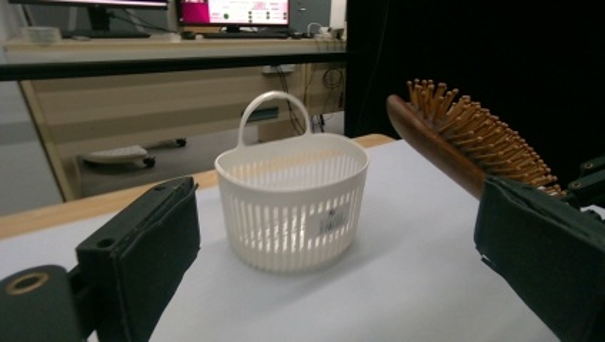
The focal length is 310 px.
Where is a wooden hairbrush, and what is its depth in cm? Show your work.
Position in the image: (461, 137)
Edges: (450, 177), (497, 118)
Apparent size = √((497 - 450)² + (177 - 118)²) = 75 px
True size ≈ 4.3 cm
Distance from the camera = focal length × true size / apparent size = 310 × 4.3 / 75 = 17.8 cm
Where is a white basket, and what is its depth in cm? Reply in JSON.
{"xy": [293, 178], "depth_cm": 38.1}
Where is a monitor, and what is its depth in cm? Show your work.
Position in the image: (230, 14)
Edges: (177, 15), (288, 15)
Apparent size = 288 - 177 = 111 px
True size ≈ 60.6 cm
Distance from the camera = focal length × true size / apparent size = 310 × 60.6 / 111 = 169.2 cm
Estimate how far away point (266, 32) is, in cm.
172.9
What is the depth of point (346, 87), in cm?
152.5
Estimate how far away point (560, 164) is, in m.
1.126
